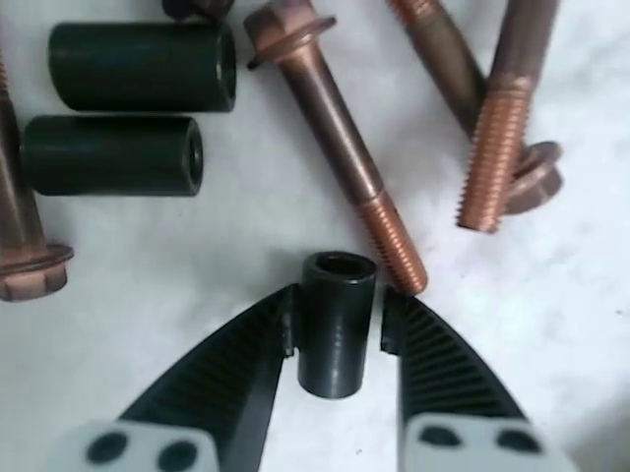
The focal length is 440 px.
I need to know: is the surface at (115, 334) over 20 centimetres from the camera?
No.
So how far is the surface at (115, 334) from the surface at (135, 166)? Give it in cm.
~5.2 centimetres.
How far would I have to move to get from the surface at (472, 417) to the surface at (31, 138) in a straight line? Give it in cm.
~10.7 centimetres.
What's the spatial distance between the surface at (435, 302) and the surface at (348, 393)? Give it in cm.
~3.5 centimetres.
